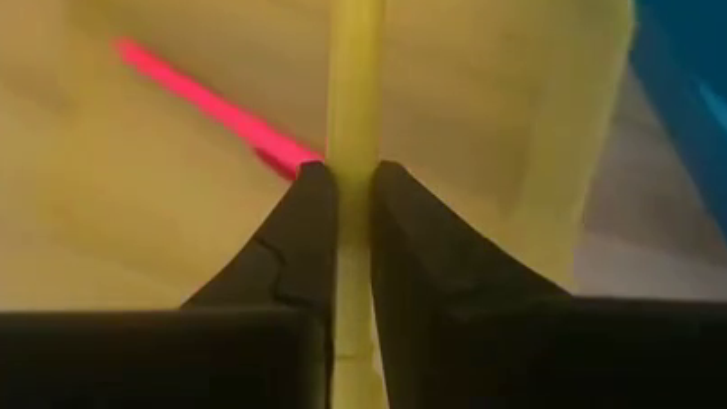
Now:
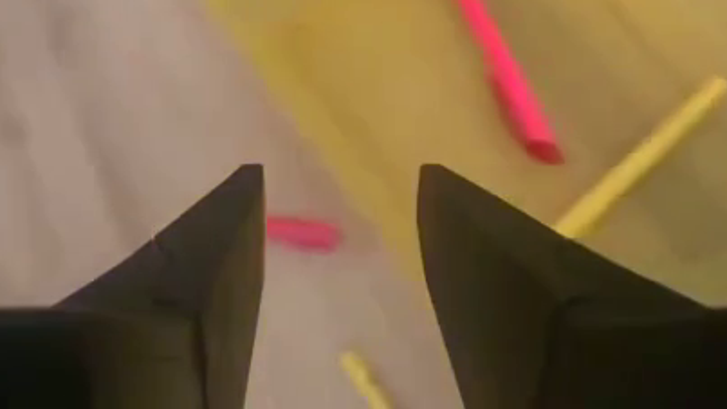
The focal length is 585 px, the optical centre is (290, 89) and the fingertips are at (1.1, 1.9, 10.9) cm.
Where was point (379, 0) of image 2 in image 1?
[108, 129]
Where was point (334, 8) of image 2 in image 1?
[71, 160]
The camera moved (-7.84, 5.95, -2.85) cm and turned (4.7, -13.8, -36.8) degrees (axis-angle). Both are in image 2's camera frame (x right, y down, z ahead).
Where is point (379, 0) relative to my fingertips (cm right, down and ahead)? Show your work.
Same point in image 1: (108, 129)
Lens distortion: small
With the camera's turn undone = (108, 129) rotated by (-4.7, 13.8, 36.8) degrees = (242, 102)
Parallax in x = 242 - 379 = -137 px
Pixels from centre = 242 - 290 = -48 px
Depth = (focal length * move right - pixels from centre * move ahead) / parallax = (585 * (-7.84) - (-48) * (-2.85)) / (-137) = (-4586.4 - 136.8) / (-137) = -4723.2 / (-137) = 34.5 cm
Right of the camera = (x - centre x) * depth / focal length = (379 - 290) * 34.5 / 585 = 5.2 cm
Down from the camera = (y - centre y) * depth / focal length = (0 - 89) * 34.5 / 585 = -5.2 cm
From the fingertips = (right, down, depth) - fingertips = (5.2, -5.2, 34.5) - (1.1, 1.9, 10.9) = (4.1, -7.1, 23.6) cm
Between the fingers? no
